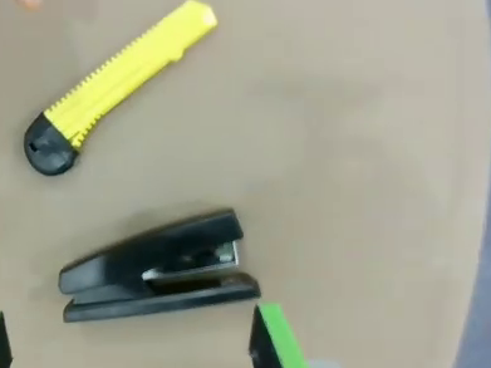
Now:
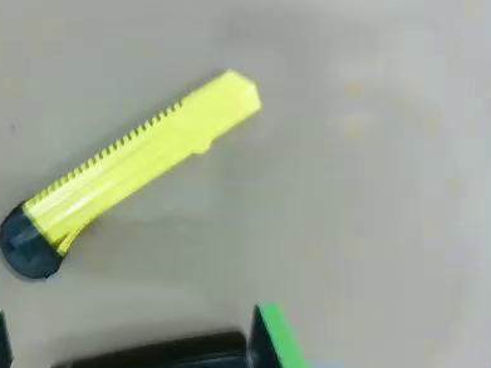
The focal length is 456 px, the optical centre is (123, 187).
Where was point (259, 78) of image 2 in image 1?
[213, 5]
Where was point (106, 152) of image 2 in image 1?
[104, 66]
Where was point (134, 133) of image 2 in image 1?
[124, 50]
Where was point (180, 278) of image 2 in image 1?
[172, 165]
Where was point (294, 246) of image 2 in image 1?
[261, 130]
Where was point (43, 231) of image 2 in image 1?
[59, 131]
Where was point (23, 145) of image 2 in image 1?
[42, 73]
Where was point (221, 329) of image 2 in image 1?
[216, 207]
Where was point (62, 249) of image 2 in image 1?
[75, 145]
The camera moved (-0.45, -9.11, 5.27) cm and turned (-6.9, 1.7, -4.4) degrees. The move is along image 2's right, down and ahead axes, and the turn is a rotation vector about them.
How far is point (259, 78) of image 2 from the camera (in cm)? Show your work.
Match in image 1: (213, 5)
Lens distortion: too large to triangulate
Depth by eye ≈ 20.2 cm
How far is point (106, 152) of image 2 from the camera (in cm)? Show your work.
Match in image 1: (104, 66)
Lens distortion: small
Without the rotation = (104, 66) rotated by (6.9, -1.7, 4.4) degrees = (101, 3)
Parallax in y = 3 - 152 = -149 px
Pixels from centre = 3 - 187 = -184 px
Depth = (focal length * move down - pixels from centre * move ahead) / parallax = (456 * (-9.11) - (-184) * 5.27) / (-149) = (-4154.16 - (-969.68)) / (-149) = -3184.48 / (-149) = 21.4 cm
